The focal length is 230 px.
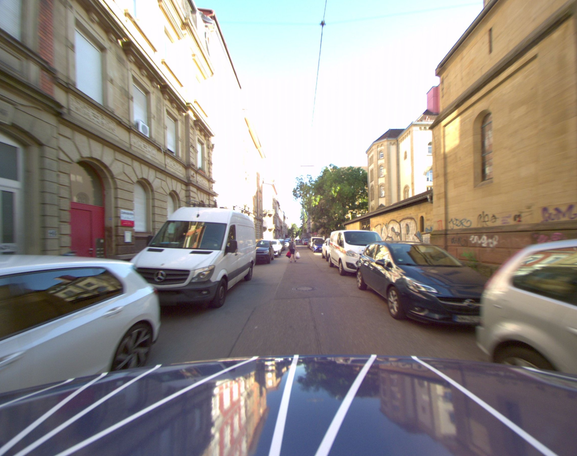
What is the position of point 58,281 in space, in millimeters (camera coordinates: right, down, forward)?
(-2130, 505, 2186)

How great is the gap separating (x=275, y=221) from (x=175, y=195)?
51435mm

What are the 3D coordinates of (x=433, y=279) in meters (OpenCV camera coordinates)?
(2.57, 0.91, 3.92)

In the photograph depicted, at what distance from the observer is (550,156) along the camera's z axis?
17.8 ft

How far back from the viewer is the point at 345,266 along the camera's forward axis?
8881mm

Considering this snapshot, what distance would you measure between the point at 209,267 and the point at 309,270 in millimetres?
6986

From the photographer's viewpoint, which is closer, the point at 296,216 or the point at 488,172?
the point at 488,172

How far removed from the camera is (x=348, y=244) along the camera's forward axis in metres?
9.38

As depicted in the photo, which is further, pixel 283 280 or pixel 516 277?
pixel 283 280

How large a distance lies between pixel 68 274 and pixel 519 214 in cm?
970

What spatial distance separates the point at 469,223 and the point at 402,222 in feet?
19.6

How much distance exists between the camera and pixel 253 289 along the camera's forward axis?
784 centimetres

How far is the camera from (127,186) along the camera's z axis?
821 cm

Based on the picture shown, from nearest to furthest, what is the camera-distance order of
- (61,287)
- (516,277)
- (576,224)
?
1. (516,277)
2. (61,287)
3. (576,224)

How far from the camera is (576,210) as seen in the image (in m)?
4.89

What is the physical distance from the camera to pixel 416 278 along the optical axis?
4.00 m

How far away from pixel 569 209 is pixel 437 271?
3770 mm

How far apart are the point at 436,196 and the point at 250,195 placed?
22.9 m

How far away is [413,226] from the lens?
12.7 metres

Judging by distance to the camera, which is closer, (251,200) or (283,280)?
(283,280)

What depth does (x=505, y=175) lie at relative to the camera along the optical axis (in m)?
6.73

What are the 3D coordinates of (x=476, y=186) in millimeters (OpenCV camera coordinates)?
(6619, -1437, 7878)

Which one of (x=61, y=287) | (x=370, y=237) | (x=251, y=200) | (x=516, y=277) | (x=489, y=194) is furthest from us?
(x=251, y=200)
